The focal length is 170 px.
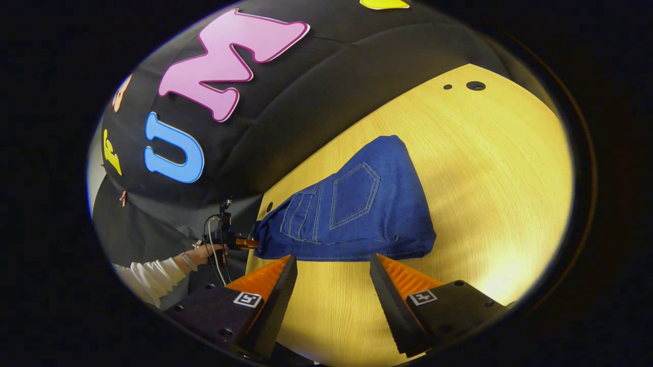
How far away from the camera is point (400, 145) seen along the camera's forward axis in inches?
10.95

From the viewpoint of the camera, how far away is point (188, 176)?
49.6 cm

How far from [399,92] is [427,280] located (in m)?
0.484

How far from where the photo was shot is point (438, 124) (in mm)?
244

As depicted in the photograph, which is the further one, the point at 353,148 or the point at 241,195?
the point at 241,195

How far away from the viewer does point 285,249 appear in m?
0.415

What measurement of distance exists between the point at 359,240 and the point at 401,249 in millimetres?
79

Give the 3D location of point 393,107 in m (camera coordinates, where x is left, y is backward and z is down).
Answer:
(-0.176, -0.362, -0.241)

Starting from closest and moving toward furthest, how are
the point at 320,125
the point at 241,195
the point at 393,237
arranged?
the point at 393,237 < the point at 320,125 < the point at 241,195

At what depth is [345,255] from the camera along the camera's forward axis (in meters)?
0.277

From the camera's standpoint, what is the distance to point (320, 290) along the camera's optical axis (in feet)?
0.891

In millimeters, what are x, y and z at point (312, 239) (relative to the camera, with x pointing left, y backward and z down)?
(30, -331, 126)

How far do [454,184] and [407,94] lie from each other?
1.065ft

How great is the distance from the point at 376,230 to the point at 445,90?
0.396m

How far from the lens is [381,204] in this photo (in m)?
0.249

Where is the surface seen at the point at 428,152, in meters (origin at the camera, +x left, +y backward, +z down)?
(-0.180, -0.245, -0.071)

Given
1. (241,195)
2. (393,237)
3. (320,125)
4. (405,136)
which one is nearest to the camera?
(393,237)

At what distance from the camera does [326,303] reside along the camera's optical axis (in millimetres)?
245

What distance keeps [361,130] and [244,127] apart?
335 millimetres

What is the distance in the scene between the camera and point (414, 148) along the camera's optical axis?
27.2 cm

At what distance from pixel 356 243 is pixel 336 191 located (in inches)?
5.04

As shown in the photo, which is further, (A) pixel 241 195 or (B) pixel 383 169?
(A) pixel 241 195
